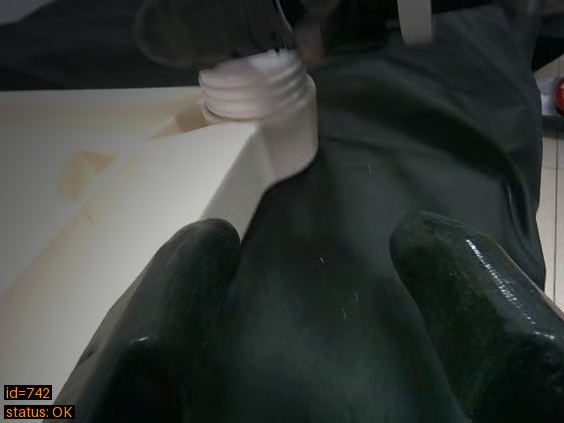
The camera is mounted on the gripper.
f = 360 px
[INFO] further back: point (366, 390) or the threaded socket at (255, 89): the threaded socket at (255, 89)
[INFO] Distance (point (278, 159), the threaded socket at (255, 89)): 3.8 centimetres
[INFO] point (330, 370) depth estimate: 12.3 centimetres
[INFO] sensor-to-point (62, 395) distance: 5.8 centimetres
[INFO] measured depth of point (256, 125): 15.2 centimetres
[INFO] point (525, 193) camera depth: 17.5 centimetres
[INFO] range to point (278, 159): 16.9 centimetres
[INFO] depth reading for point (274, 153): 16.7 centimetres
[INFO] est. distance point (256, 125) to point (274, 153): 1.9 centimetres
